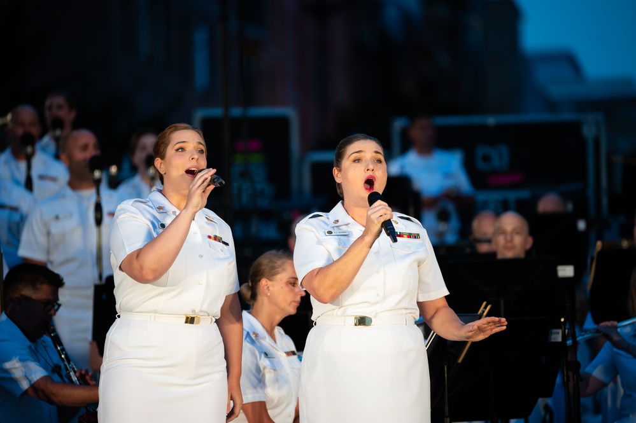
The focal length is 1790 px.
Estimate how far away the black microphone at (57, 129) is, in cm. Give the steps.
Edge pixels: (57, 117), (55, 141)
Physical span parallel to the image plane ≈ 20.0 cm
Apparent span = sqrt((57 - 55)^2 + (141 - 117)^2) = 24 px
Depth = focal length * physical span / apparent span = 1790 * 20.0 / 24 = 1491.7 cm
